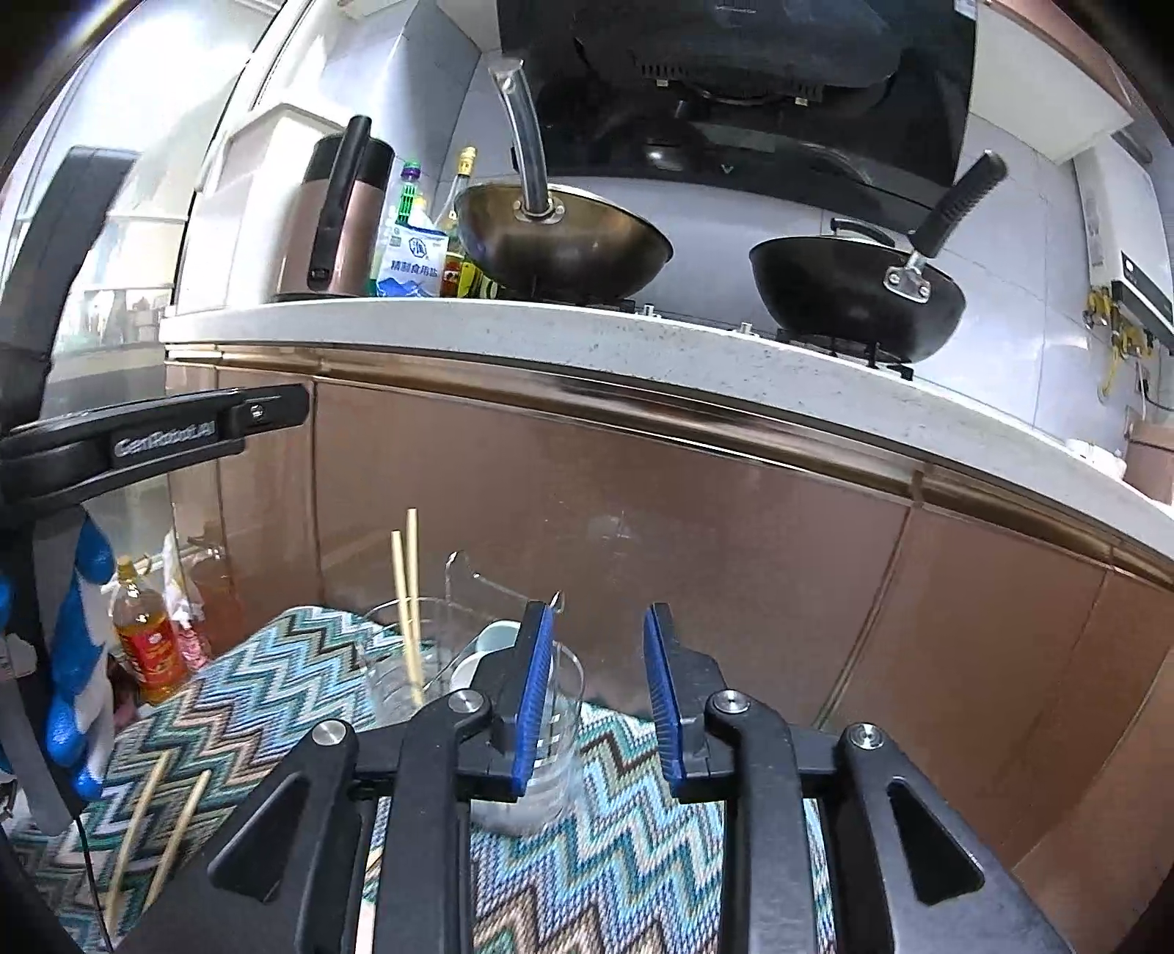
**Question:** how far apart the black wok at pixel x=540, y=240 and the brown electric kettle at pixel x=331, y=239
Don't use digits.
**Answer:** Twenty-seven centimetres

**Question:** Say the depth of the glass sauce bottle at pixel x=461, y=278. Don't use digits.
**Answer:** Seventy-three centimetres

